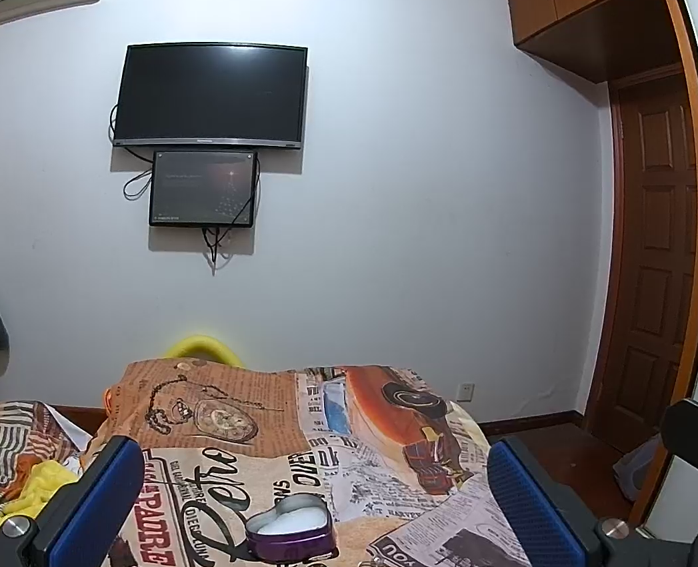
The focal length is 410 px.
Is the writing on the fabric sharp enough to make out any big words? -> Yes, "Retro" is readable
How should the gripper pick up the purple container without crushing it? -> Gently, by its outer sides
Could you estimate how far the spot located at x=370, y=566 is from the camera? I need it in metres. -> 0.35 m
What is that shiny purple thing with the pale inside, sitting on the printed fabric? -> An open heart-shaped tin
